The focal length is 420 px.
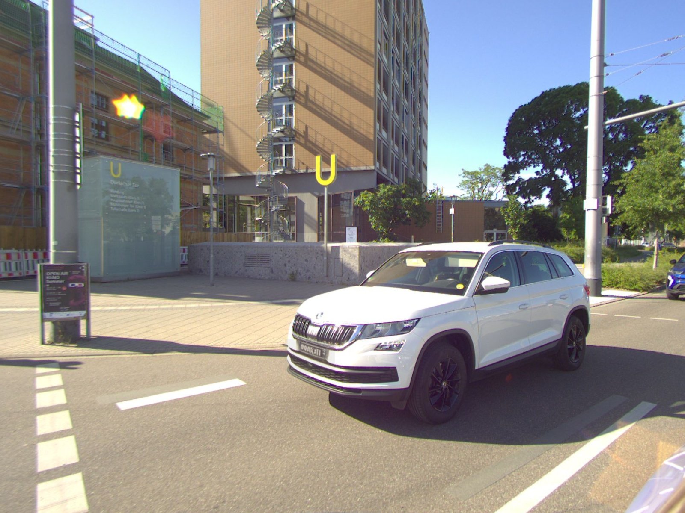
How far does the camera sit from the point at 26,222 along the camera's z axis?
20205mm

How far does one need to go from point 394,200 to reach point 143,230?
23509mm

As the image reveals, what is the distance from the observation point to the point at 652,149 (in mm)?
19679

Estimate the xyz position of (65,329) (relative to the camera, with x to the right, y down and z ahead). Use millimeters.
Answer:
(-4501, 1144, 6857)

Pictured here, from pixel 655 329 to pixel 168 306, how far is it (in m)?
10.2

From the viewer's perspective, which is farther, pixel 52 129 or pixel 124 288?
pixel 124 288

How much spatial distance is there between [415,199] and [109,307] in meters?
28.1

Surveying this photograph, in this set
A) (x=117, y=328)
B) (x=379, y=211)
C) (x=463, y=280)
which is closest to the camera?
(x=463, y=280)

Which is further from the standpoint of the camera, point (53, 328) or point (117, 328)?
point (117, 328)

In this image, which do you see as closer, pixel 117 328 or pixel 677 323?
pixel 117 328

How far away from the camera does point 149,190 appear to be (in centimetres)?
1580

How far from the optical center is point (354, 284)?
210 inches

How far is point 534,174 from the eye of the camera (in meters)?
59.0

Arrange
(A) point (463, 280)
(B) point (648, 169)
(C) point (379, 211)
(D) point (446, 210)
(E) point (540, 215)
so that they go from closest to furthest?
(A) point (463, 280) < (B) point (648, 169) < (C) point (379, 211) < (D) point (446, 210) < (E) point (540, 215)

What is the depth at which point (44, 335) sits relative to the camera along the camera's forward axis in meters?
6.91

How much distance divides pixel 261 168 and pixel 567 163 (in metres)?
33.4

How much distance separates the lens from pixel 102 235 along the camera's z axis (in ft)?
46.2

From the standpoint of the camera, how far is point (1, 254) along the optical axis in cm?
1523

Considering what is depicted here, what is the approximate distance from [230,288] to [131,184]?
5765 millimetres

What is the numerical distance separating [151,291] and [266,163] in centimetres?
2959

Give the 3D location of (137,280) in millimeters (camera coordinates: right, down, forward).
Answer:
(-7197, 809, 14837)

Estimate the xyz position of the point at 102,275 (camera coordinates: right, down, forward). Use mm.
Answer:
(-8058, 606, 14147)

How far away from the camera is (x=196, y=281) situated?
1468cm
